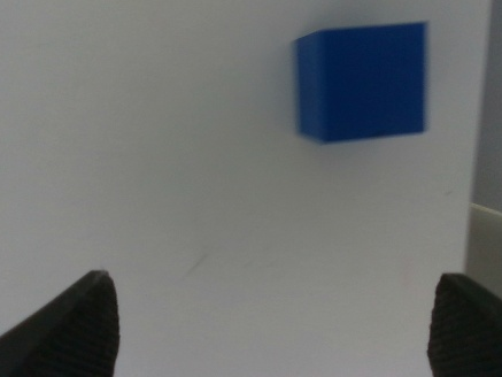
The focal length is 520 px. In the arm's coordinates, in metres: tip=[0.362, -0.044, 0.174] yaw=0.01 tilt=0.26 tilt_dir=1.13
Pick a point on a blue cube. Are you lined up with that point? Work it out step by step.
Blue cube: at (358, 62)
Where the gripper would land: (226, 190)
Gap right in the image ≈ 0.055 m
Gap up in the image ≈ 0.064 m
Image right, in the arm's axes = (cos(yaw), sin(yaw)) = (cos(0.01), sin(0.01)) = (1.000, 0.010)
Image up, in the arm's axes = (-sin(yaw), cos(yaw)) = (-0.010, 1.000)
Move = gap right * image right + gap up * image up = 0.055 * (1.000, 0.010) + 0.064 * (-0.010, 1.000) = (0.054, 0.065) m
New position = tip + move = (0.362, -0.044) + (0.054, 0.065) = (0.416, 0.021) m
Length of the move = sqrt(0.054^2 + 0.065^2) = 0.085 m
Lined up (within 0.02 m)? 0.085 >= 0.02, so no
